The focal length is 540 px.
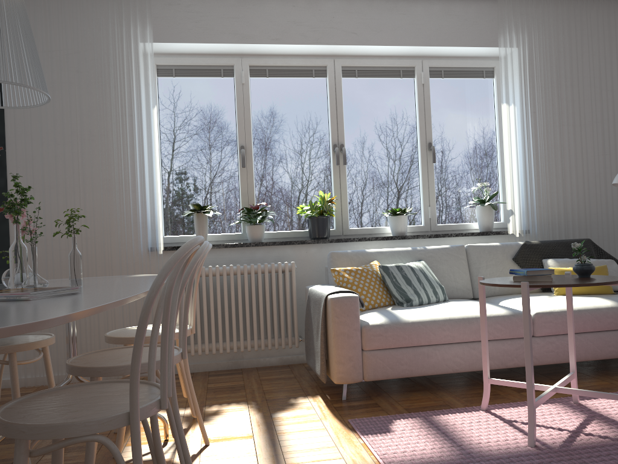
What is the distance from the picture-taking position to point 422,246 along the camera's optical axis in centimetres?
426

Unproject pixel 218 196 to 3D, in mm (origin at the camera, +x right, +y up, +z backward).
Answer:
(-719, 356, -4265)

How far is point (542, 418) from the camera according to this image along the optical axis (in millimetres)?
2537

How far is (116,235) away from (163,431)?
1.75 meters

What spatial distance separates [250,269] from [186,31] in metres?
1.85

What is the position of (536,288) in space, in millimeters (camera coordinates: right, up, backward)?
(991, -205, -2333)

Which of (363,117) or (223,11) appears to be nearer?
(223,11)

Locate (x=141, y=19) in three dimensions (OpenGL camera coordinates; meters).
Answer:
(-1.21, 1.60, -3.86)

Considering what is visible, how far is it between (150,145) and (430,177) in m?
2.27

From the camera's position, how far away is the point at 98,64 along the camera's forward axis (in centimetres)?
381

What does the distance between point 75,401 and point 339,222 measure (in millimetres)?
3183

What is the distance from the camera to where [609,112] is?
4.49 m

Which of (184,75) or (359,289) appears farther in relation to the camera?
(184,75)

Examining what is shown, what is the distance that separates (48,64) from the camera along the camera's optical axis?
3.78 m

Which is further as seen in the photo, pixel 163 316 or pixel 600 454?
pixel 600 454

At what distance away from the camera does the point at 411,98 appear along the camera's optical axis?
454cm

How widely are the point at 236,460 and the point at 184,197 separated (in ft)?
8.03

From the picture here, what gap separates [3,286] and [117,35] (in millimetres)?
2237

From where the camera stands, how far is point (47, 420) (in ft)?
3.99

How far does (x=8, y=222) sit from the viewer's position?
3788 mm

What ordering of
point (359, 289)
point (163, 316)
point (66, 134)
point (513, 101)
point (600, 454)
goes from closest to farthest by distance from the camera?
point (163, 316) < point (600, 454) < point (359, 289) < point (66, 134) < point (513, 101)

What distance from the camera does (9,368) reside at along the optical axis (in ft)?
7.59

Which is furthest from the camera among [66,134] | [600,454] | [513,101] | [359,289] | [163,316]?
[513,101]
